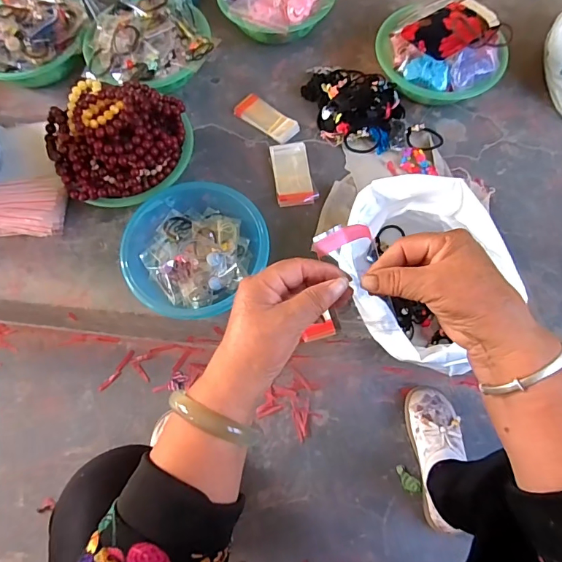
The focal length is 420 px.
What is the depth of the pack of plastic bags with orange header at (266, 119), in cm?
81.5
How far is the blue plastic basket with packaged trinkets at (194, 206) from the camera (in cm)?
68.9
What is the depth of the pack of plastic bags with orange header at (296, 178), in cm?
76.7
